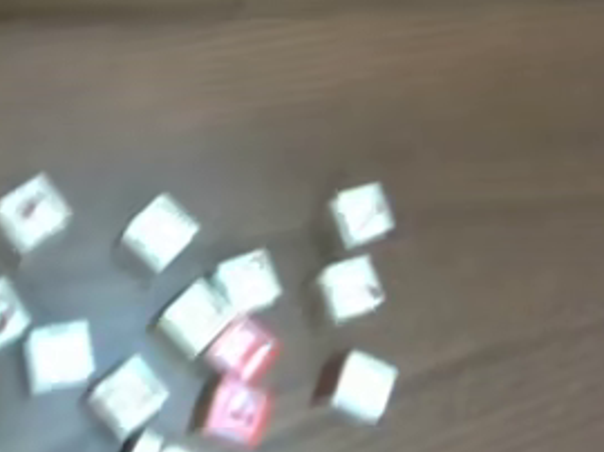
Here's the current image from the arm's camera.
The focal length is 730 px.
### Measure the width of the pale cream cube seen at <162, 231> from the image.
~0.036 metres.

